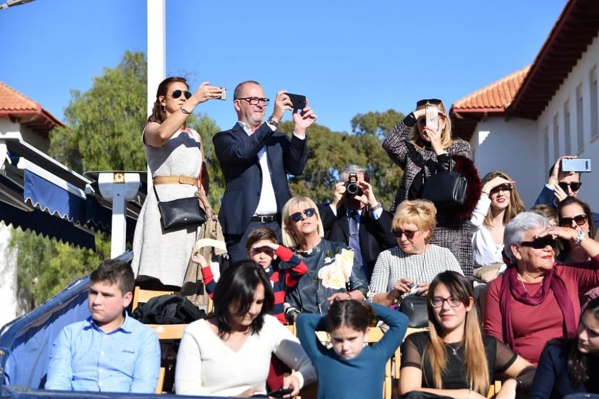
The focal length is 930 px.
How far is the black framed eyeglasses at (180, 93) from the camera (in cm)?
656.2
